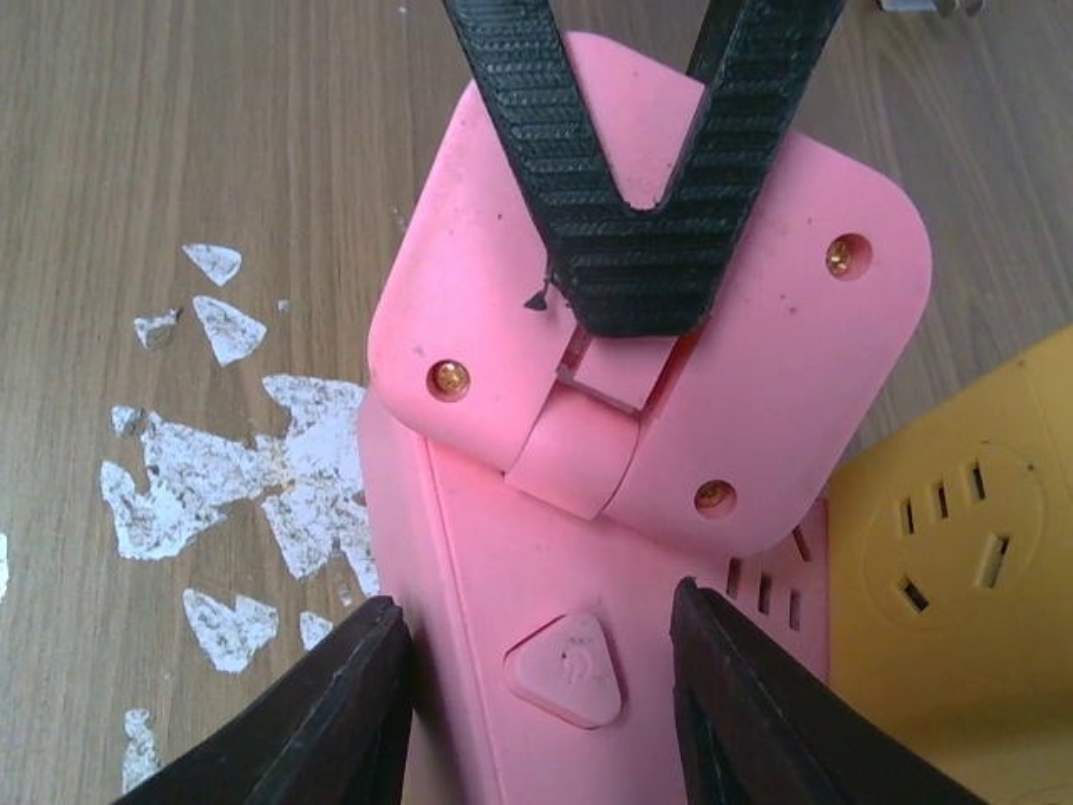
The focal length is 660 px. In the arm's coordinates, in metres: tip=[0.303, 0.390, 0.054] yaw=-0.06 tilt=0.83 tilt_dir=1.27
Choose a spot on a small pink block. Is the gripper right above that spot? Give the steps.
Small pink block: pixel (560, 669)
Spot straight below the gripper: (542, 630)
Error right in the image ≈ 0.000 m
Error up in the image ≈ -0.006 m
Image right, in the arm's axes = (cos(yaw), sin(yaw)) = (cos(-0.06), sin(-0.06)) = (0.998, -0.060)
Image up, in the arm's axes = (-sin(yaw), cos(yaw)) = (0.060, 0.998)
Move = error right × image right + error up × image up = 0.000 × (0.998, -0.060) + (-0.006) × (0.060, 0.998) = (0.000, -0.006) m
Goal = tip + move = (0.303, 0.390) + (0.000, -0.006) = (0.303, 0.384) m
Distance to move = √(0.000² + (-0.006)²) = 0.006 m
Lined up (within 0.02 m)? 0.006 < 0.02, so yes
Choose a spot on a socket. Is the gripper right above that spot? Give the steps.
Socket: pixel (951, 545)
Spot straight below the gripper: (542, 630)
Error right in the image ≈ 0.051 m
Error up in the image ≈ 0.010 m
Image right, in the arm's axes = (cos(yaw), sin(yaw)) = (cos(-0.06), sin(-0.06)) = (0.998, -0.060)
Image up, in the arm's axes = (-sin(yaw), cos(yaw)) = (0.060, 0.998)
Move = error right × image right + error up × image up = 0.051 × (0.998, -0.060) + 0.010 × (0.060, 0.998) = (0.051, 0.007) m
Goal = tip + move = (0.303, 0.390) + (0.051, 0.007) = (0.354, 0.397) m
Distance to move = √(0.051² + 0.007²) = 0.051 m
Lined up (within 0.02 m)? 0.051 ≥ 0.02, so no
